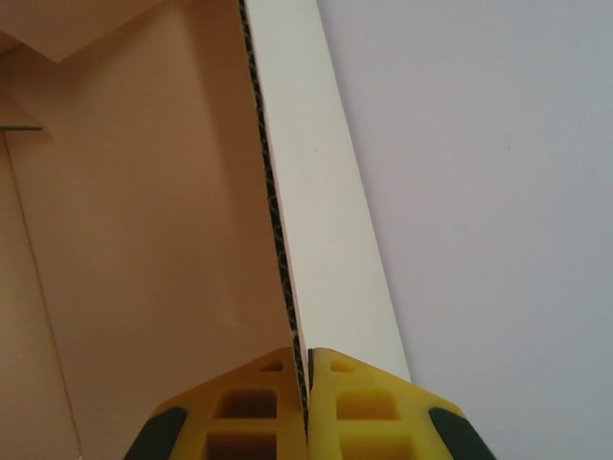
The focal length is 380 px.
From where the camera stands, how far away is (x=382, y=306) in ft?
1.661

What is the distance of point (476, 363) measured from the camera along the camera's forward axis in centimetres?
52.7

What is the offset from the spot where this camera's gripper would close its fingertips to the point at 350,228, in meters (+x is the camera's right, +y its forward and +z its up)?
(0.047, 0.344, 0.037)

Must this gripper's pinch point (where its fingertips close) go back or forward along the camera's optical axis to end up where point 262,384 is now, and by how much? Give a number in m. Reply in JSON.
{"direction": "back", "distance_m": 0.021}

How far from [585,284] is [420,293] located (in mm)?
192

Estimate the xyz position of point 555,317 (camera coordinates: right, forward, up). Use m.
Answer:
(0.304, 0.457, -0.109)

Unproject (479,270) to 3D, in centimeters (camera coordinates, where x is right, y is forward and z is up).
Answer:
(21.9, 47.8, -5.3)

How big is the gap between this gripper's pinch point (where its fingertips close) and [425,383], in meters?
0.556

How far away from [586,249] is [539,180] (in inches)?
3.75

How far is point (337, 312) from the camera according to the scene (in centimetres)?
38.5

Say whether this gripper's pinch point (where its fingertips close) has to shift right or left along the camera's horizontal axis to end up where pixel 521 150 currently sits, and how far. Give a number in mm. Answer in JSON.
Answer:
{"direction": "right", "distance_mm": 233}

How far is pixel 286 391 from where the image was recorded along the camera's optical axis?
0.231ft

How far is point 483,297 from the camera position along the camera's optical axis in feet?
1.605

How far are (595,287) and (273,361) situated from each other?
0.484 metres

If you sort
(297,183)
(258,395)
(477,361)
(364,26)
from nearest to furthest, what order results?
(258,395)
(297,183)
(364,26)
(477,361)

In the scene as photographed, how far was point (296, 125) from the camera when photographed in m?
0.353

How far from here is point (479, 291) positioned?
48.8 cm

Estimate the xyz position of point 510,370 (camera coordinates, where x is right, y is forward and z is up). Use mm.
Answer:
(277, 508, -193)

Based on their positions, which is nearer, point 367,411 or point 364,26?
point 367,411

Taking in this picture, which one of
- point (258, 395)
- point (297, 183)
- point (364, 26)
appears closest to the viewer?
point (258, 395)

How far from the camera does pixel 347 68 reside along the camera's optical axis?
46.1cm

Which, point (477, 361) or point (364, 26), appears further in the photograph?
point (477, 361)

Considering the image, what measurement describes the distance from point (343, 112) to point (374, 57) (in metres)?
0.073

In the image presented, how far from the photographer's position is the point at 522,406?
20.48 inches

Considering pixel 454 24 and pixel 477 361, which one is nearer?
pixel 454 24

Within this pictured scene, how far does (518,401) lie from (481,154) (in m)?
0.352

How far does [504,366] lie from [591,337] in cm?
11.2
